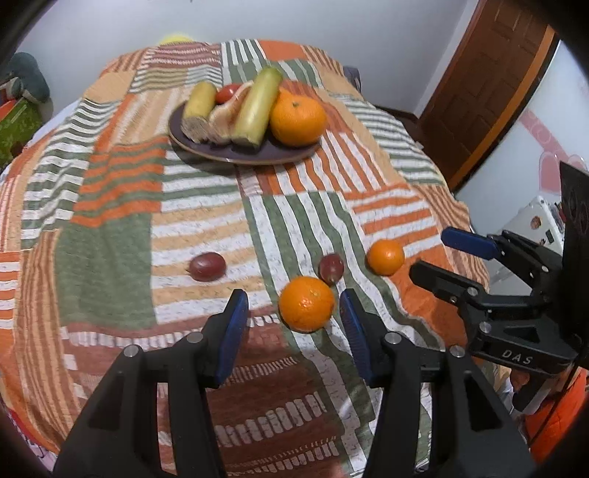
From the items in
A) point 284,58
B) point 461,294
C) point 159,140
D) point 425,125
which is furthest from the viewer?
point 425,125

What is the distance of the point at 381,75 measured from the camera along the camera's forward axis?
1.366 meters

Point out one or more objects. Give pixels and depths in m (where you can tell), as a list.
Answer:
- small red tomato [228, 93]: 0.241 m
- wooden door [490, 85]
- dark plate [272, 156]
- patchwork striped cloth [110, 221]: 0.156 m

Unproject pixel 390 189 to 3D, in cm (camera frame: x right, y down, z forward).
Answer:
(11.9, -6.0, 26.2)

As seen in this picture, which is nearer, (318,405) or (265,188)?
(318,405)

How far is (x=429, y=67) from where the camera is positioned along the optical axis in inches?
51.43

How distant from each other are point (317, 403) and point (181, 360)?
9.4cm

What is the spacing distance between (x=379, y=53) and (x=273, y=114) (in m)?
1.668

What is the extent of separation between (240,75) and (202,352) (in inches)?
18.86

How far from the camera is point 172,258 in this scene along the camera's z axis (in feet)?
0.518

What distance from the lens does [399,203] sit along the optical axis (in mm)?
250

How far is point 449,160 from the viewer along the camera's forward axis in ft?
5.282

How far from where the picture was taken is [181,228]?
0.566ft

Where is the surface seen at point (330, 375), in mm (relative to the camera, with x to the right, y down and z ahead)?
(22, 85, 119)

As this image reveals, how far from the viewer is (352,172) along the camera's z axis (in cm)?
27.1

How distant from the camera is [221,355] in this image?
0.235ft

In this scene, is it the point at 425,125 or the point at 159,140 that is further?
the point at 425,125

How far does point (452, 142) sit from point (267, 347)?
2.176m
